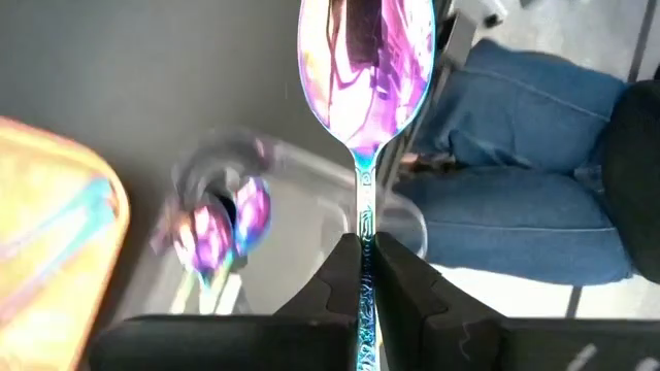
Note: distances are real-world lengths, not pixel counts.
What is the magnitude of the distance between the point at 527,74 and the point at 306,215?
1.610ft

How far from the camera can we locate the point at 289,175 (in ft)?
1.017

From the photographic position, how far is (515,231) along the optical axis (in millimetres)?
528

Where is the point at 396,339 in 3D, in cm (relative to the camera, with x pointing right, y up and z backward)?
(1.4, -3.4, -7.4)

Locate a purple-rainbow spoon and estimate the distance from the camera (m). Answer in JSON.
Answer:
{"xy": [364, 62], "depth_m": 0.095}

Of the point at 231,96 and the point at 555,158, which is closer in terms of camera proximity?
the point at 231,96

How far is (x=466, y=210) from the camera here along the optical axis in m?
0.541

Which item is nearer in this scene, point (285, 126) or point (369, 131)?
point (369, 131)

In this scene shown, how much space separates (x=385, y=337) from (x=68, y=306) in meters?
0.273

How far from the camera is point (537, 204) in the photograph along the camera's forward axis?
0.534 m

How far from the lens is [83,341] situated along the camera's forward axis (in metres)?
0.247

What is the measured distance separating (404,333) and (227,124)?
0.259 metres

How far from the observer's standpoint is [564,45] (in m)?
1.573

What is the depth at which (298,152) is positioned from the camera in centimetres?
31.2

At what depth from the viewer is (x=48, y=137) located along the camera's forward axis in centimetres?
24.3

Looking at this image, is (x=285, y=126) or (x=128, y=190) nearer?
(x=128, y=190)

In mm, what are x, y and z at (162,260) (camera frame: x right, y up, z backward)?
(-141, -59, -274)

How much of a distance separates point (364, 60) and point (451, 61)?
250 mm
